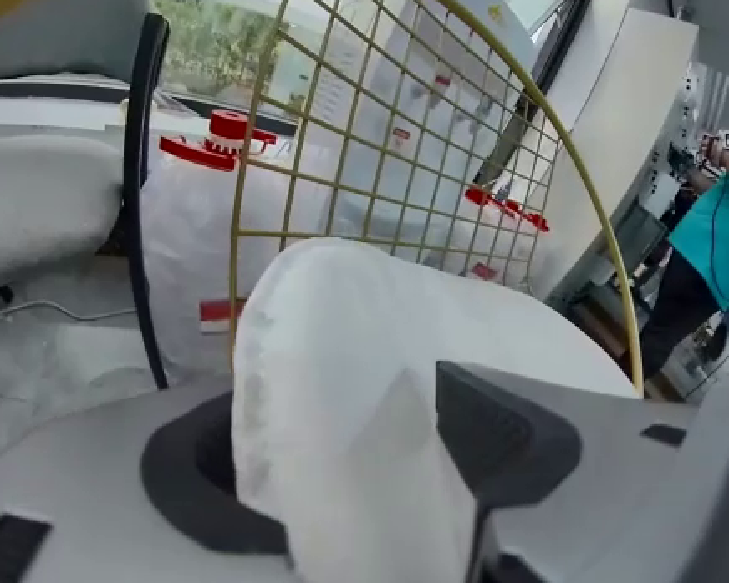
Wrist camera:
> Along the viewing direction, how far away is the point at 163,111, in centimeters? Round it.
Approx. 46cm.
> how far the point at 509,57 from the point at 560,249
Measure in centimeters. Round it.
Approx. 112cm.
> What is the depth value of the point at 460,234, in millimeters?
Approx. 746mm.
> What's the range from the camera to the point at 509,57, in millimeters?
Approx. 181mm.
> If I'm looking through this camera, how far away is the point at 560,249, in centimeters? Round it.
Approx. 100cm.
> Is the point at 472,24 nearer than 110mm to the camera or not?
Nope.
